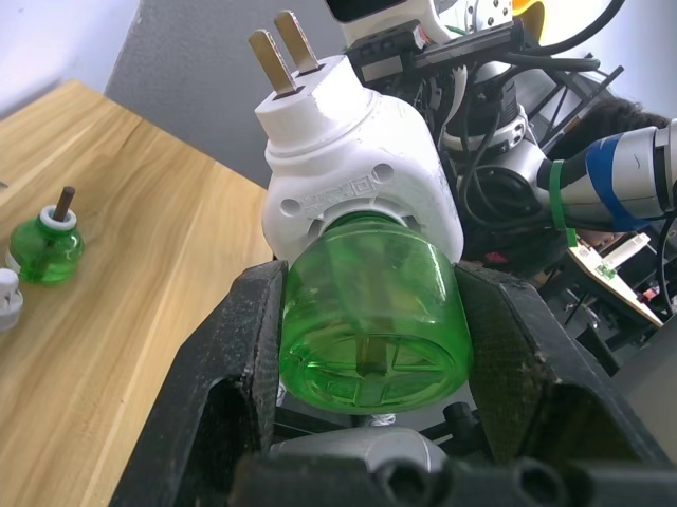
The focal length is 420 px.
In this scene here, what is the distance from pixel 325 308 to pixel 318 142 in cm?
4.4

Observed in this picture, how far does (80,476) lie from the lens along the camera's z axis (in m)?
0.19

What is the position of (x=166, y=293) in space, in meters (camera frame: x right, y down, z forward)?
(-0.120, 0.027, 0.288)

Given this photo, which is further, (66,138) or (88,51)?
(88,51)

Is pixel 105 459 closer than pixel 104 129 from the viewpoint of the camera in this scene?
Yes

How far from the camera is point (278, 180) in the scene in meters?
0.11

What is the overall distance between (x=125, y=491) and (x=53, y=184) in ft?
0.98

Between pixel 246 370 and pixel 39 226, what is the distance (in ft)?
0.69

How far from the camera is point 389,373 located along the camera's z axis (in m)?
0.09

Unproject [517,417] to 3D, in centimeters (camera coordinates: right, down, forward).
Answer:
(2.9, 2.7, 6.8)

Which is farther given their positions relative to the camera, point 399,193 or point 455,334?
point 399,193

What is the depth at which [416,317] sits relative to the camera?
0.08 m

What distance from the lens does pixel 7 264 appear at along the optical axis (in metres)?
0.23

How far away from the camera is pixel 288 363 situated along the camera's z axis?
0.292 ft

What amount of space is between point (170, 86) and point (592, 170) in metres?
0.53

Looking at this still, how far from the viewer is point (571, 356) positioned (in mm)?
65

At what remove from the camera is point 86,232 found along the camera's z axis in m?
0.28

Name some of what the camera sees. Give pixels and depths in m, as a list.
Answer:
- green bottle [371,318]: 0.080 m
